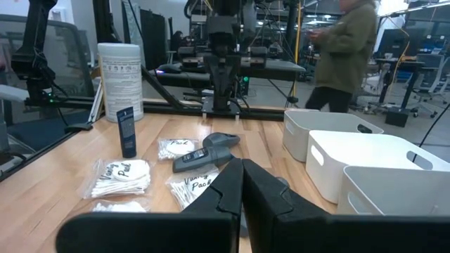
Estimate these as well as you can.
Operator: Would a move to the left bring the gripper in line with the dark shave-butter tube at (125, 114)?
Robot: Yes.
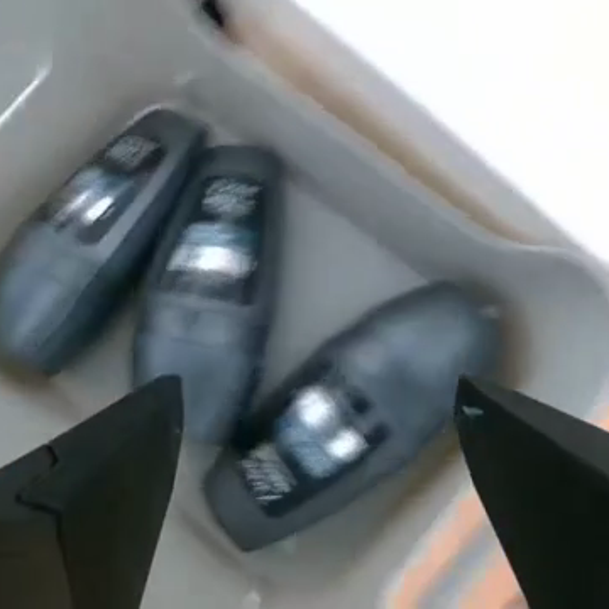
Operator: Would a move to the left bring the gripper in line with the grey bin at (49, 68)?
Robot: Yes.
